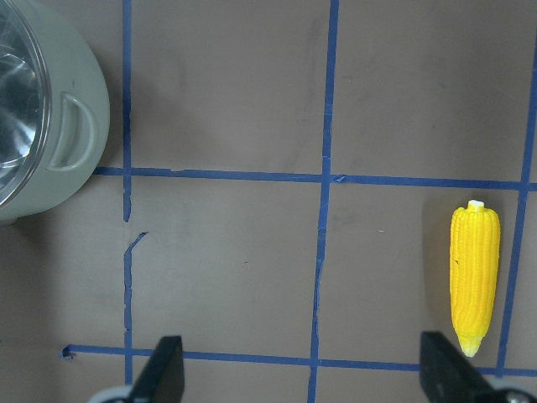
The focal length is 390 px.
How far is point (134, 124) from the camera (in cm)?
47.0
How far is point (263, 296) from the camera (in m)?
0.494
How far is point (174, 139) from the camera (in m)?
0.471
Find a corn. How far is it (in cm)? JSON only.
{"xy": [474, 249], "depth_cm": 42.9}
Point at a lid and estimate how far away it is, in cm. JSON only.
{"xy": [25, 96], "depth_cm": 42.3}
